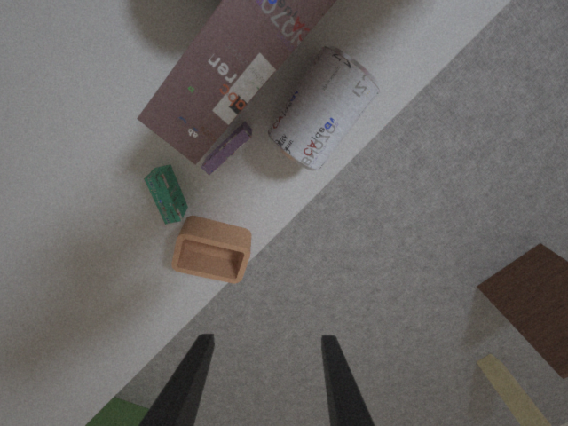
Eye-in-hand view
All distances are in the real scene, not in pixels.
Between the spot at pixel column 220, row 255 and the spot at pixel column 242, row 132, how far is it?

198 mm.

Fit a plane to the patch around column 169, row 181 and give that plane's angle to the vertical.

1°.

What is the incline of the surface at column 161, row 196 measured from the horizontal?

0°.

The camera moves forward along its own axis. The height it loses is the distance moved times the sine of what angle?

61°.

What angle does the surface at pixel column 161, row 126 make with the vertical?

90°.

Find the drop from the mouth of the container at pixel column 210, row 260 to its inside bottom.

41 mm.

